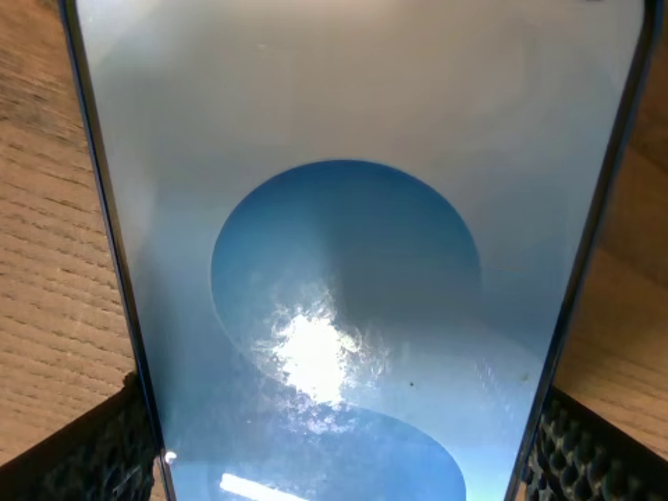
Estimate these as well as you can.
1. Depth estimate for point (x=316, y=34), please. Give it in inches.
Its depth is about 2.4 inches.
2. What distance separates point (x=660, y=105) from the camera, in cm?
6.7 centimetres or so.
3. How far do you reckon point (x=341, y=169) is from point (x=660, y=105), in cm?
~4.9 centimetres
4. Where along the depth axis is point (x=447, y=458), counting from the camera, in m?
Estimated at 0.090 metres.
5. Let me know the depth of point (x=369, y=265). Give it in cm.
Depth: 7.4 centimetres.
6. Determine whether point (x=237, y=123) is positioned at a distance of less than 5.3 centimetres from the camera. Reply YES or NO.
NO
